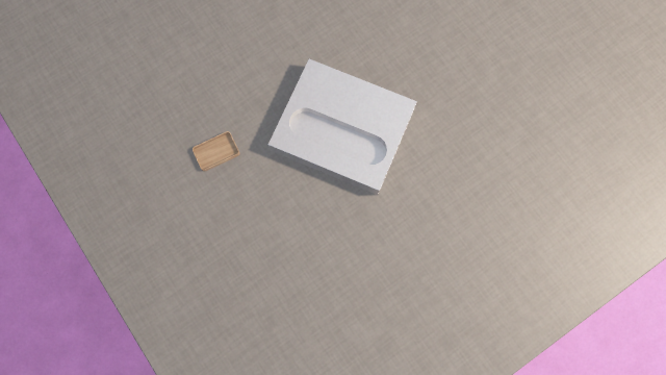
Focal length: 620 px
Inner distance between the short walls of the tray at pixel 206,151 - 7.0 cm
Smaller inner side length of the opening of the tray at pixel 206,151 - 4.5 cm
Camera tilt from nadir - 14 deg
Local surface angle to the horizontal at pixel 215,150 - 0 deg
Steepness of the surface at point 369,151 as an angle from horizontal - 0 deg
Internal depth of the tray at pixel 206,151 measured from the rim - 0.8 cm
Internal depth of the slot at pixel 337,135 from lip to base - 2.0 cm
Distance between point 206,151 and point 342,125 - 24.7 cm
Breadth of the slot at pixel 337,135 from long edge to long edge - 5.4 cm
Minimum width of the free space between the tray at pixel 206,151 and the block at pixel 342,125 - 5.4 cm
